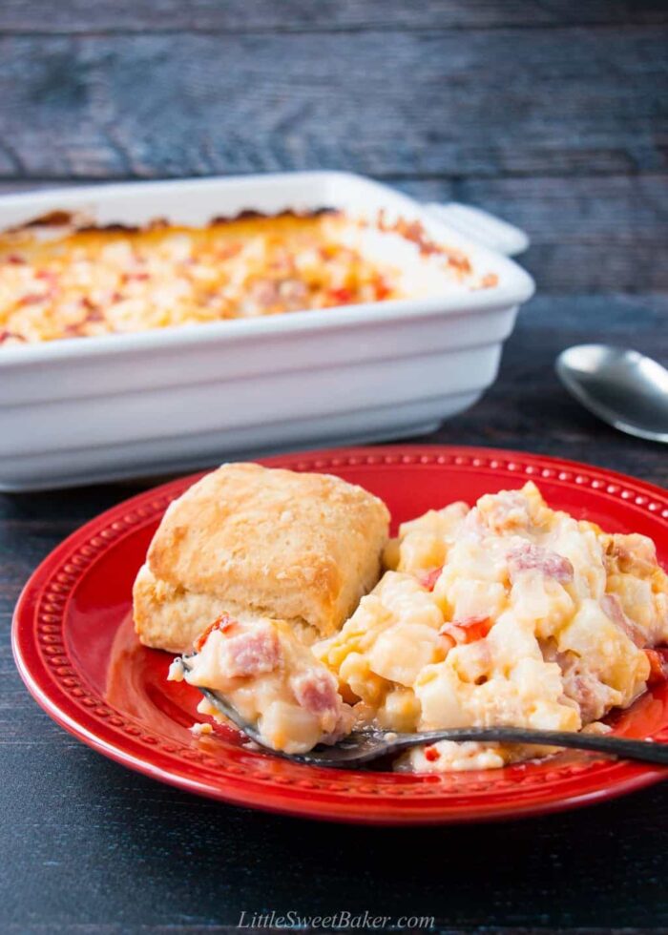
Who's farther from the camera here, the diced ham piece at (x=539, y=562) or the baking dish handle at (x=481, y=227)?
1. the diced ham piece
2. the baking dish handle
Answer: 2. the baking dish handle
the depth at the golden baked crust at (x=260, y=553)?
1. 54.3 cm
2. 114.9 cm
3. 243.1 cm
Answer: 1. 54.3 cm
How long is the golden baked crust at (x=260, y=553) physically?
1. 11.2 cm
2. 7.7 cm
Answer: 2. 7.7 cm
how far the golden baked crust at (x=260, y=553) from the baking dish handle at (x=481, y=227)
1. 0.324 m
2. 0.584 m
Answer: 1. 0.324 m
